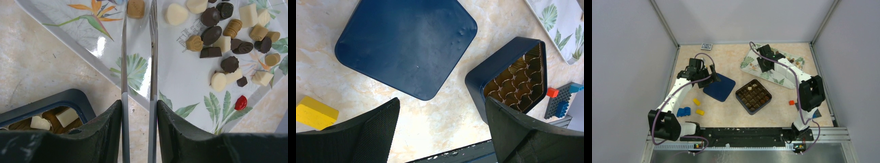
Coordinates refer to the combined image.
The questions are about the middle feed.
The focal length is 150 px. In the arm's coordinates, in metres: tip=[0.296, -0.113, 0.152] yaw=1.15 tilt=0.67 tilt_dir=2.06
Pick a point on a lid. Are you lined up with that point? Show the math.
Lid: at (405, 44)
Where the gripper would land if it went straight down: (410, 69)
Offset right in the picture: about -0.005 m
Offset up in the picture: about 0.044 m
Picture right, in the arm's axes = (cos(yaw), sin(yaw)) = (cos(1.15), sin(1.15)) = (0.408, 0.913)
Picture up, in the arm's axes = (-sin(yaw), cos(yaw)) = (-0.913, 0.408)
Move = offset right * picture right + offset up * picture up = -0.005 * (0.408, 0.913) + 0.044 * (-0.913, 0.408) = (-0.042, 0.013) m
Goal = tip + move = (0.296, -0.113) + (-0.042, 0.013) = (0.254, -0.100) m
Length of the move = sqrt((-0.042)^2 + 0.013^2) = 0.044 m
Lined up (within 0.02 m)? 0.044 >= 0.02, so no
